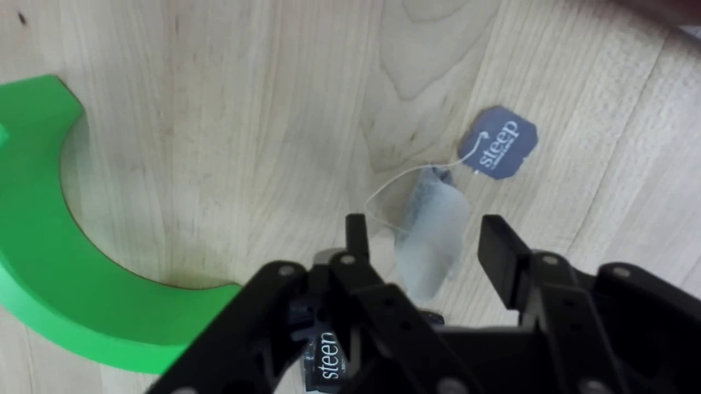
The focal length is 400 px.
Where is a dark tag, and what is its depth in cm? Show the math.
Location: (498, 143)
Edge pixels: (480, 172), (516, 113)
Apparent span = √((516 - 480)² + (172 - 113)²) = 69 px
Real span ≈ 2.8 cm
Depth = focal length × real span / apparent span = 400 × 2.8 / 69 = 16.2 cm
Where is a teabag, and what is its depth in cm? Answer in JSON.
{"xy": [433, 241], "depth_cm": 15.6}
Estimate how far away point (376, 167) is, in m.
0.180
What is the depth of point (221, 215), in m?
0.196
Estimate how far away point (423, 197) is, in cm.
16.5
